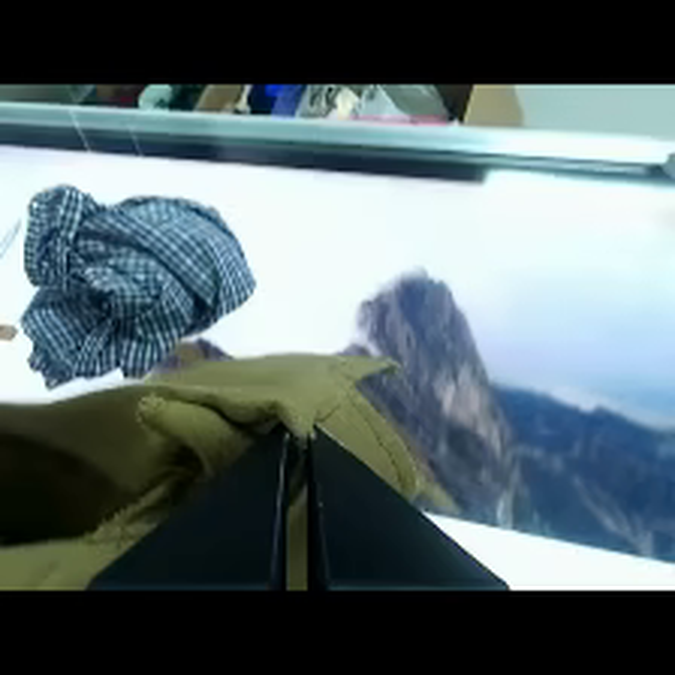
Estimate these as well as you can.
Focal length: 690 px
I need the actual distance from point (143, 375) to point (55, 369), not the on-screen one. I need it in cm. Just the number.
12.5

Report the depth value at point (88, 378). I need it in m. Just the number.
0.917

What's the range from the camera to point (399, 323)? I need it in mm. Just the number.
895

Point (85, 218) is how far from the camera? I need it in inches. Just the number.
35.3

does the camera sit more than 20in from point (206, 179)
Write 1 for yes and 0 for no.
1

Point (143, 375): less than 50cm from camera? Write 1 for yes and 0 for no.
0

